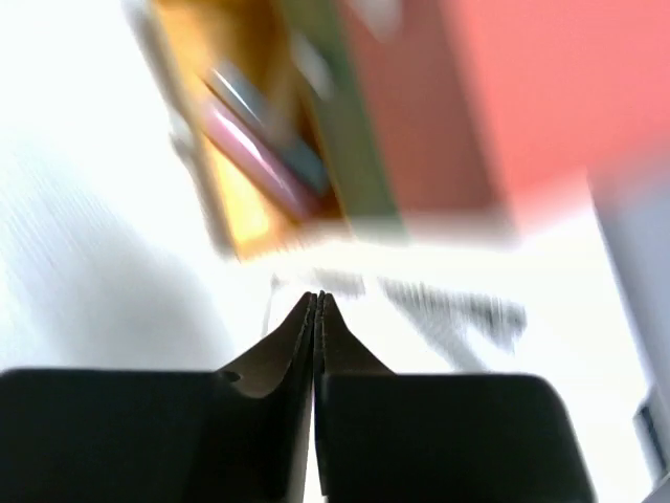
Query: Length of the pink highlighter at <224, 128> (longest side), in m?
Result: approx. 0.112 metres
Query: Tell me the width of the pink highlighter at <224, 128> in the real world. [m]
Result: approx. 0.027 metres
Query: How far into the scene is the pink highlighter at <224, 128>, counting from the camera, in m?
Result: approx. 0.303 metres
